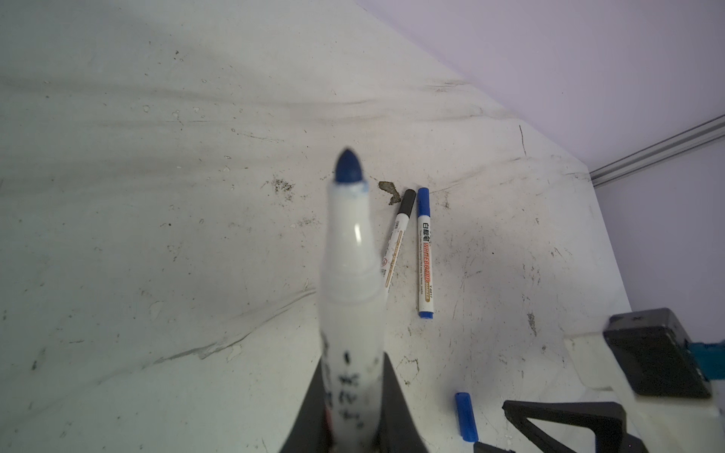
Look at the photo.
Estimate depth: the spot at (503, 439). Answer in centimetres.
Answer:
About 25.9 cm
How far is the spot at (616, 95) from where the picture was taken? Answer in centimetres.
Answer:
About 46.9 cm
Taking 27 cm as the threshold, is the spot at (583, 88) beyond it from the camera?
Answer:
Yes
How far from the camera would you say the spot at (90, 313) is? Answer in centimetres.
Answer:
About 14.9 cm
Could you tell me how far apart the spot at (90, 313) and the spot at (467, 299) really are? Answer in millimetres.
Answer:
About 322 mm
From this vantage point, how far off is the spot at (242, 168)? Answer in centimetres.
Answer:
About 21.8 cm
